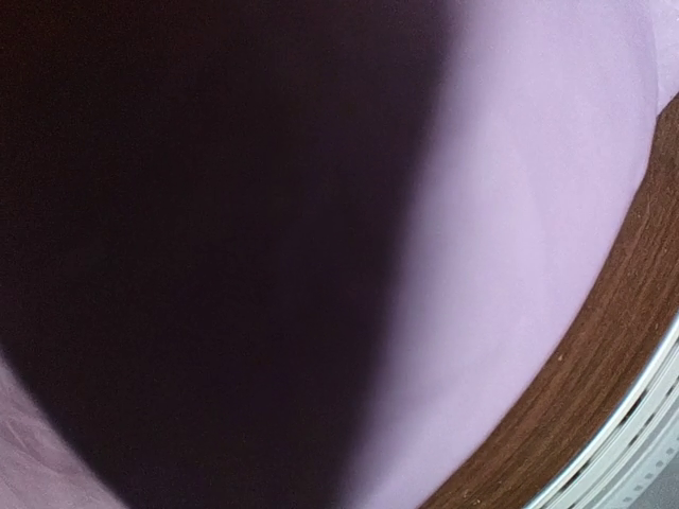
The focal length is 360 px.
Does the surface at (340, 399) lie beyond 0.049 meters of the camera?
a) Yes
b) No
a
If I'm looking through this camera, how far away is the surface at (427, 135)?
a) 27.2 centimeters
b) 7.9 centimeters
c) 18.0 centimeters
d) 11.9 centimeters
b
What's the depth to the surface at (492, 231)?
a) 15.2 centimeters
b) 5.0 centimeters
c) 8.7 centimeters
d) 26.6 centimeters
c
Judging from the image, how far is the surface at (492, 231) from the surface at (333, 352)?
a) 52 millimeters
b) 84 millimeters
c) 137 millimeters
a
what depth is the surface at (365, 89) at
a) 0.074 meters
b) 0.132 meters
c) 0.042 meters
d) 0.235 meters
a
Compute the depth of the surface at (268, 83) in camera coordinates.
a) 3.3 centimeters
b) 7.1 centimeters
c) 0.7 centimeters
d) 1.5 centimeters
b
